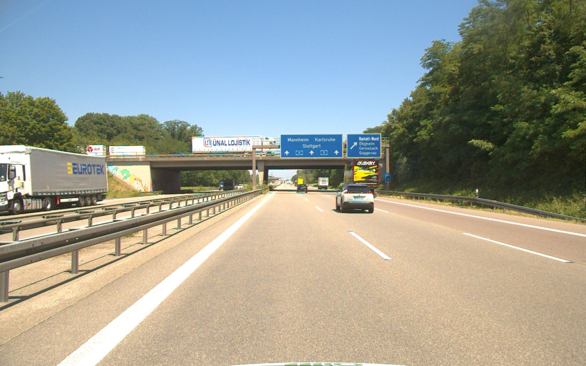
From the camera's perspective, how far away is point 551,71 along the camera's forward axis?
35.5 metres

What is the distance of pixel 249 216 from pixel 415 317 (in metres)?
17.7

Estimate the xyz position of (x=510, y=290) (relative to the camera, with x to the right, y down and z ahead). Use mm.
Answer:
(3118, 1547, 7230)

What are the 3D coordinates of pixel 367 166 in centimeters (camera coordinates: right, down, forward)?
(680, -127, 4805)

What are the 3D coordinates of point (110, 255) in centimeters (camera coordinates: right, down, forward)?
(-397, 152, 1041)

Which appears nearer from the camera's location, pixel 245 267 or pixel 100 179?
pixel 245 267

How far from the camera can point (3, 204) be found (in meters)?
29.6

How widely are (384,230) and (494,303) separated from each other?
33.1ft

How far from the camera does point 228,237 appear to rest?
562 inches

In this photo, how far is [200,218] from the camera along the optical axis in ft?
66.7

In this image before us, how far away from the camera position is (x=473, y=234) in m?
15.4

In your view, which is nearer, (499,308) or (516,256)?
(499,308)

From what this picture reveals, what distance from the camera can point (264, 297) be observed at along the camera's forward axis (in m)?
6.64

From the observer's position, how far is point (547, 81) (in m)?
36.0

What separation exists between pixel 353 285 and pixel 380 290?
52cm

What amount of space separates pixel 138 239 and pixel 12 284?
22.5 feet

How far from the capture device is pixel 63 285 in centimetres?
737

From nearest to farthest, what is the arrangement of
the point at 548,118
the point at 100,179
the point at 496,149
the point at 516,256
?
1. the point at 516,256
2. the point at 548,118
3. the point at 496,149
4. the point at 100,179

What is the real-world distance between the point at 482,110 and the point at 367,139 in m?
29.8

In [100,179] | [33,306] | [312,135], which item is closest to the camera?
[33,306]

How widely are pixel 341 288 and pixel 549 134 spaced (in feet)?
101

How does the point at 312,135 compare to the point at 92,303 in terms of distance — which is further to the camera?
the point at 312,135

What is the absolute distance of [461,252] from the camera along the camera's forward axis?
11.4 m
